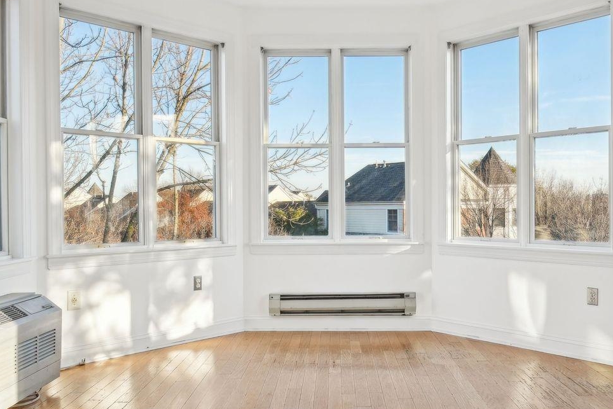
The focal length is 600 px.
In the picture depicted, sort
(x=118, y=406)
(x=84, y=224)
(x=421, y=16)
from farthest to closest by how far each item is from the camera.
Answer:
(x=421, y=16)
(x=84, y=224)
(x=118, y=406)

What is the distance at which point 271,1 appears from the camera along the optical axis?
5.29 meters

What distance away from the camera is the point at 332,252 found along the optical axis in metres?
5.40

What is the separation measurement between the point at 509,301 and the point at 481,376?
104 centimetres

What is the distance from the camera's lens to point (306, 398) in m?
3.53

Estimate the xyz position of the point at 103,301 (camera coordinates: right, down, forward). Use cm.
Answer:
(-150, 72, 454)

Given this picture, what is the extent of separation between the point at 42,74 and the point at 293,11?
223 centimetres

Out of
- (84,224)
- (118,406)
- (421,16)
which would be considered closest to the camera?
(118,406)

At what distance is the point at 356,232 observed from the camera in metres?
5.52

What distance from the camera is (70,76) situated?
14.9 ft

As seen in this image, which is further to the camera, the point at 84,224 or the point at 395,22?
the point at 395,22

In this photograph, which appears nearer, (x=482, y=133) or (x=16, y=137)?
(x=16, y=137)

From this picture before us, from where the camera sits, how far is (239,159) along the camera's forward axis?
539 centimetres

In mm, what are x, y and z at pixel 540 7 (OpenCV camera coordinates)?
(1831, -1541, 4612)

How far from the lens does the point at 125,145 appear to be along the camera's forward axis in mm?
4769

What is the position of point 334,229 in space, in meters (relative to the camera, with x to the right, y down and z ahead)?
(0.26, 0.23, 5.48)

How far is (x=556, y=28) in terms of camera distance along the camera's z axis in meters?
4.65

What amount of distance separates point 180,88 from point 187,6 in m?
0.69

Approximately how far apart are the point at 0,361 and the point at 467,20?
4271 mm

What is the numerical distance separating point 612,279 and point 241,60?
3.55 metres

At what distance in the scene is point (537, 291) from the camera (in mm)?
4592

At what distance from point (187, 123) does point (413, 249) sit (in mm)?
2270

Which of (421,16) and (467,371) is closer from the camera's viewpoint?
(467,371)
